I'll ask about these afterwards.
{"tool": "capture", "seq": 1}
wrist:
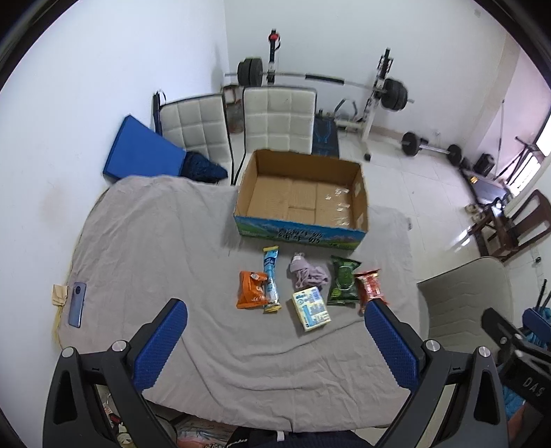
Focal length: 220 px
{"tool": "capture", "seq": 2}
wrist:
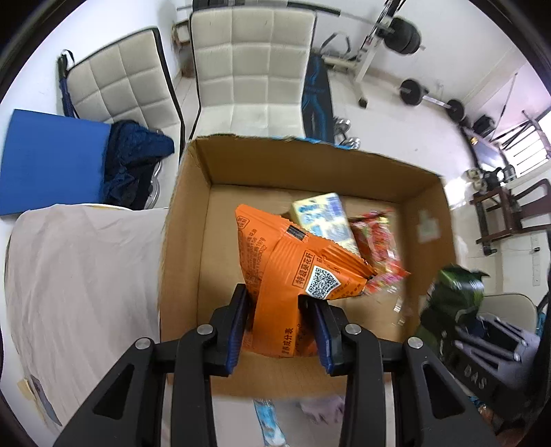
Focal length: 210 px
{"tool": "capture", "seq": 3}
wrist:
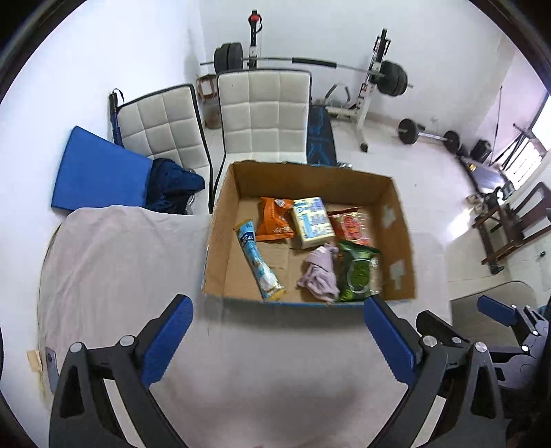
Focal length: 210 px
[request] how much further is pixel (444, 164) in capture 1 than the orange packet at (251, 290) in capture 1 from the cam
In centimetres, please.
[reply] 156.5 cm
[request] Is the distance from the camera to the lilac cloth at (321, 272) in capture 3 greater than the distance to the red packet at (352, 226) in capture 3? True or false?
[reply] False
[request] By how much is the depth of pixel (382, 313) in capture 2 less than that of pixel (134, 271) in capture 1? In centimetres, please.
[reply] 24.9 cm
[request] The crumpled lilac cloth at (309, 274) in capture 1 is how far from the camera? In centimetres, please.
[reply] 50.9 cm
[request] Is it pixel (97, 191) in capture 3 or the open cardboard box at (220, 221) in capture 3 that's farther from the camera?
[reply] Pixel (97, 191) in capture 3
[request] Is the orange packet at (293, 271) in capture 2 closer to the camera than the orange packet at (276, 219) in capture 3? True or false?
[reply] True
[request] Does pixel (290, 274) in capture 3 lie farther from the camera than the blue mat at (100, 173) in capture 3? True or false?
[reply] False
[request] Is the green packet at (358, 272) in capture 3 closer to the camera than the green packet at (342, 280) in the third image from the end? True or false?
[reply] True
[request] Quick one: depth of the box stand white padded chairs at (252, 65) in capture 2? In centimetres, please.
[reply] 55.9 cm
